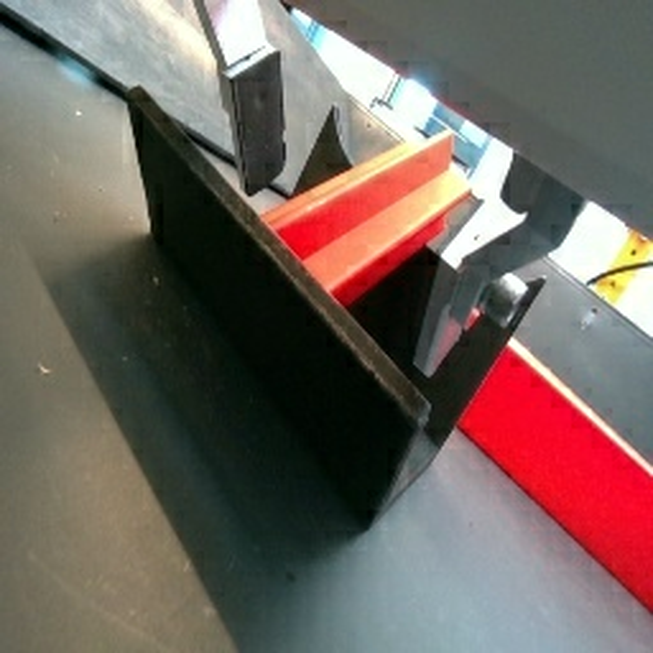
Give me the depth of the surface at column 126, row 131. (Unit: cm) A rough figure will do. about 24 cm
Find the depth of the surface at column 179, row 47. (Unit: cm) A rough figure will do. about 34 cm
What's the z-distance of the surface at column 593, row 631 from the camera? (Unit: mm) about 162 mm
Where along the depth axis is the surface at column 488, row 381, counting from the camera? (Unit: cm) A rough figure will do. about 24 cm
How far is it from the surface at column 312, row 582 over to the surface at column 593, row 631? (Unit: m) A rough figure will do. about 0.15 m
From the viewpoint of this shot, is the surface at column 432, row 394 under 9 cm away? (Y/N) N
